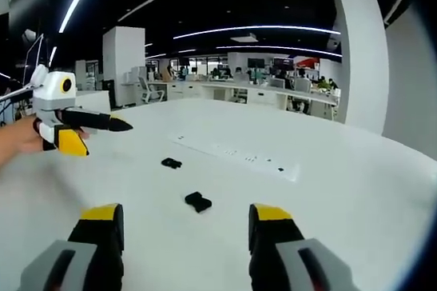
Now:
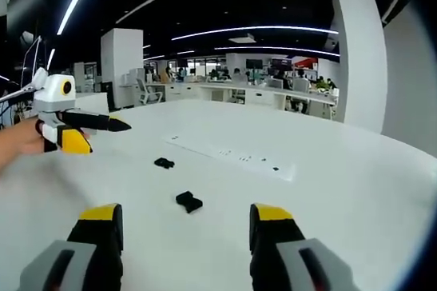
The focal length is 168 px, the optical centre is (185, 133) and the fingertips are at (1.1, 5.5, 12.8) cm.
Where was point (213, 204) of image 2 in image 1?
[222, 204]
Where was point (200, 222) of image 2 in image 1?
[209, 222]
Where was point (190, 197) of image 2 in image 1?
[199, 197]
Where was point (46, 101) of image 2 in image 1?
[45, 98]
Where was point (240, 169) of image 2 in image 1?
[246, 170]
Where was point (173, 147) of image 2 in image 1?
[180, 147]
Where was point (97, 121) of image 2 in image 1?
[97, 121]
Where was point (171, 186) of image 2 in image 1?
[178, 187]
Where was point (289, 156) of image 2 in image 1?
[293, 155]
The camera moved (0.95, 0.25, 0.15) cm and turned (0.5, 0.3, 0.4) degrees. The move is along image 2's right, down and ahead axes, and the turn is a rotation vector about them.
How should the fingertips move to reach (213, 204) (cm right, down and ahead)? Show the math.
Match in image 1: (222, 204)
Lens distortion: small
Without the rotation = (222, 204) rotated by (-0.5, -0.3, -0.4) degrees = (222, 205)
Shift in x = 222 - 213 = 9 px, too small to triangulate
Depth ≈ 18.1 cm
Right of the camera ≈ 3.3 cm
Down from the camera ≈ 8.2 cm
Offset = (right, down, depth) - fingertips = (3.3, 8.2, 18.1) - (1.1, 5.5, 12.8) = (2.2, 2.7, 5.3) cm
Between the fingers? no
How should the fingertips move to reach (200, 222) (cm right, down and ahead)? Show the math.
Match in image 1: (209, 222)
Lens distortion: too large to triangulate
Depth ≈ 15.5 cm
Right of the camera ≈ 1.6 cm
Down from the camera ≈ 9.1 cm
Offset = (right, down, depth) - fingertips = (1.6, 9.1, 15.5) - (1.1, 5.5, 12.8) = (0.5, 3.6, 2.7) cm
Between the fingers? no
